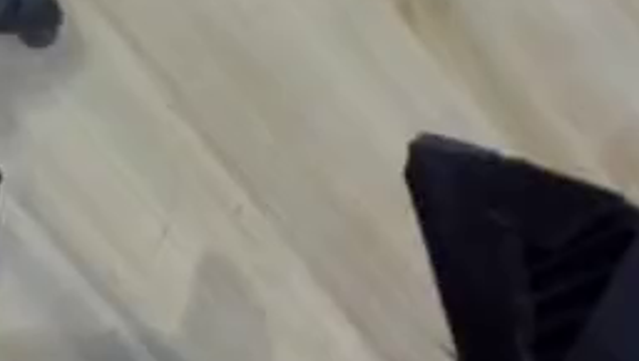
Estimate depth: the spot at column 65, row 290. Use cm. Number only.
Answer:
42.2
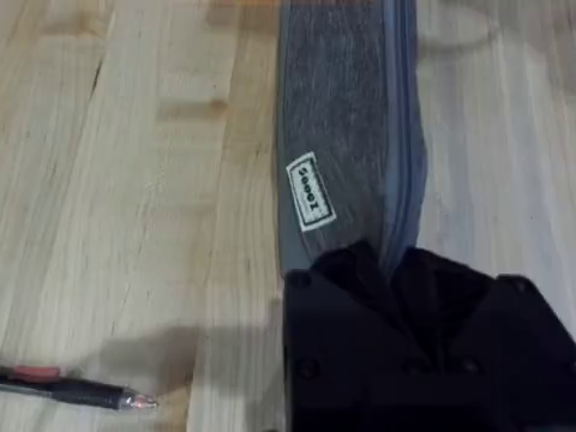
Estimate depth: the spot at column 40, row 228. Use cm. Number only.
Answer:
25.6
